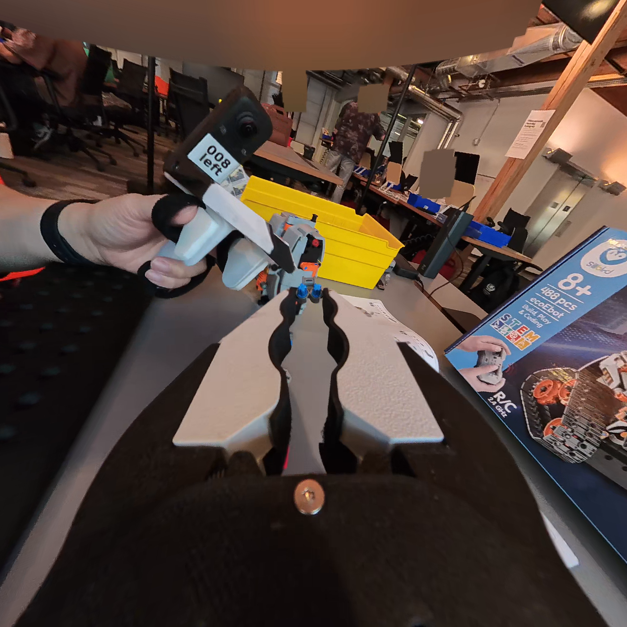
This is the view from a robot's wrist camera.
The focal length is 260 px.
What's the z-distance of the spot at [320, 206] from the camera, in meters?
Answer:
0.602 m or so.
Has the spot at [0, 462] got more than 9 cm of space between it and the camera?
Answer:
Yes.
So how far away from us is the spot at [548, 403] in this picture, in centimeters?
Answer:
It's about 26.0 cm away.
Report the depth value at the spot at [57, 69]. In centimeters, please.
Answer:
Looks like 210.7 cm.
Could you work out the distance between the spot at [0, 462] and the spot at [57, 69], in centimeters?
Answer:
340.8 cm
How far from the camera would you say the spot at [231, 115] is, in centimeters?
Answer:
22.9 cm, roughly.
